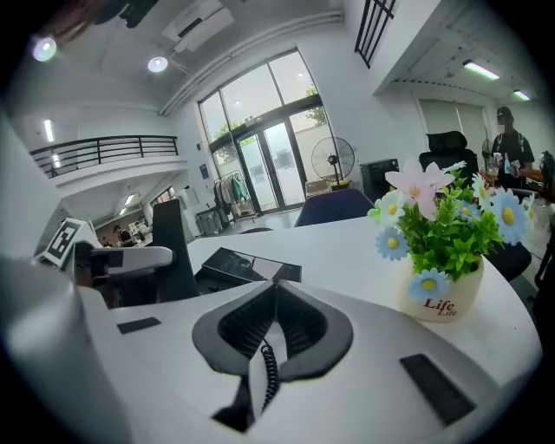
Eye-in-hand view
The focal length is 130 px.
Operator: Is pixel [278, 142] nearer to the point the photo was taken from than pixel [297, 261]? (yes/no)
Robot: No
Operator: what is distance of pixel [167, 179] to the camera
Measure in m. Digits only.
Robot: 4.11
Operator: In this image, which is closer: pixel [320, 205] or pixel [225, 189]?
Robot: pixel [320, 205]
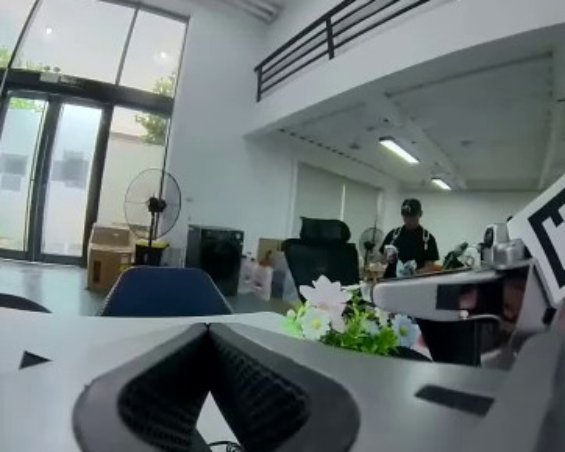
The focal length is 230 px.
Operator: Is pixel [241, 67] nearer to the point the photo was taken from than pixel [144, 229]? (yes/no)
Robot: No
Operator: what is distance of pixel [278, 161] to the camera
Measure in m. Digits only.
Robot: 4.00
